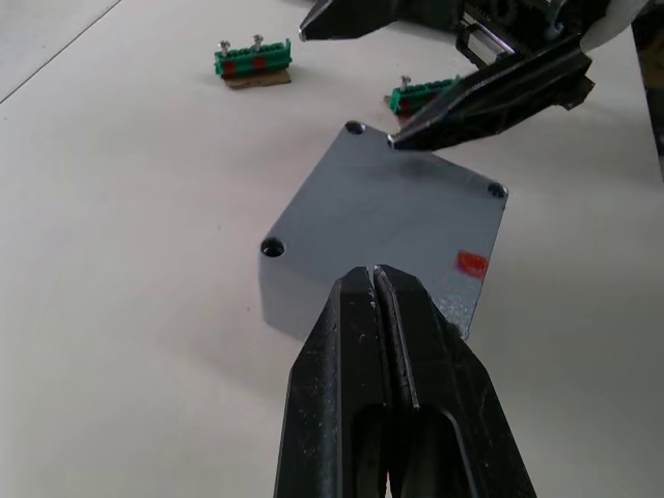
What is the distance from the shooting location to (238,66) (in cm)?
24.7

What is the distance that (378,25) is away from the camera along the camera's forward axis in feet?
0.608

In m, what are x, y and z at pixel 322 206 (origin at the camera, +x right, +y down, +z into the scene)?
(-0.004, -0.014, 0.144)

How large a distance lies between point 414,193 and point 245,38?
201mm

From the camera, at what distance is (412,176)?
15.5 cm

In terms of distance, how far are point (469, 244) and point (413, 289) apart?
74 millimetres

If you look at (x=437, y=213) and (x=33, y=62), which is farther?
(x=33, y=62)

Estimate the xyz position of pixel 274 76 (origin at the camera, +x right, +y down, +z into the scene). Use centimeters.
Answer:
(-3.7, -11.0, 26.0)

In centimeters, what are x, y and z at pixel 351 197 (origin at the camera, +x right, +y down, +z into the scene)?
(0.7, -1.8, 14.8)

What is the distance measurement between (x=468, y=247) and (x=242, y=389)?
0.335 feet

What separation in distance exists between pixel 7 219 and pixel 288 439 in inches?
7.76

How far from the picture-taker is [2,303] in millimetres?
165

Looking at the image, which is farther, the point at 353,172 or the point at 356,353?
the point at 353,172

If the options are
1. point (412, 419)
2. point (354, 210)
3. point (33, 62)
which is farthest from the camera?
point (33, 62)

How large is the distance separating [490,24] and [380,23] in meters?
0.050

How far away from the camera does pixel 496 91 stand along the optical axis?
0.475ft

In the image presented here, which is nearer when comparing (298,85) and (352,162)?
(352,162)

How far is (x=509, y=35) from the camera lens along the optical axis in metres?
0.154

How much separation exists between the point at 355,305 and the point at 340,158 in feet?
0.309

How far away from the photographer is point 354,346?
65 millimetres

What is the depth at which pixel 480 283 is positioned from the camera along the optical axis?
5.35 inches

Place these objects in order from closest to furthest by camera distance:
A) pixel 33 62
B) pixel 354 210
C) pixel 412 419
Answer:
pixel 412 419, pixel 354 210, pixel 33 62

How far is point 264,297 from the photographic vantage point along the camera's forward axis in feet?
0.499
